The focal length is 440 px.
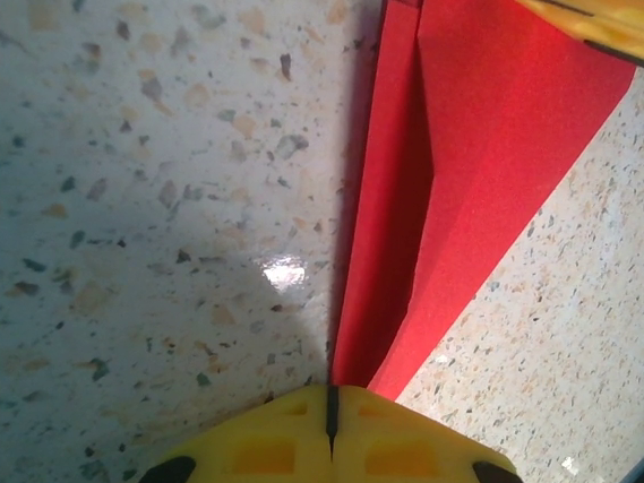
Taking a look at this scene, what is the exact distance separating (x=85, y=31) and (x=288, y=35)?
0.090 feet

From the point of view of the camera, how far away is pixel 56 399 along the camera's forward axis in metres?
0.06

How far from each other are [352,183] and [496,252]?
0.05 metres

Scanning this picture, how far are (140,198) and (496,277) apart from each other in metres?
0.09

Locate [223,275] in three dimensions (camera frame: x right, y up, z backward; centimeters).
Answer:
(-1.6, -0.6, -7.2)

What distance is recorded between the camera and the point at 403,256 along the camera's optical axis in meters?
0.09

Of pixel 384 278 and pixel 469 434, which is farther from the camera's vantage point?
pixel 469 434

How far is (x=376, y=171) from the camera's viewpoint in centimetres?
8.2

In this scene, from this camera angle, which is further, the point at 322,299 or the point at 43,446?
the point at 322,299

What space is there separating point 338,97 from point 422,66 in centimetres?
1.8

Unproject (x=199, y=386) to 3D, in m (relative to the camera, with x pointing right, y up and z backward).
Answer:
(-0.021, -0.025, -0.075)

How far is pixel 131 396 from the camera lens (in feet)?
0.23

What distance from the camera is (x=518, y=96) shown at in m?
0.10

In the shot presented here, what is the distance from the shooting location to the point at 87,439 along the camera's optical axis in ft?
0.22

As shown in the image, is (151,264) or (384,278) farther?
(384,278)

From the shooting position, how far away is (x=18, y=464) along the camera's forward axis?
6.2 cm

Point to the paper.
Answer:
(463, 147)

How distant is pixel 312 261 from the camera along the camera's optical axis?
81mm
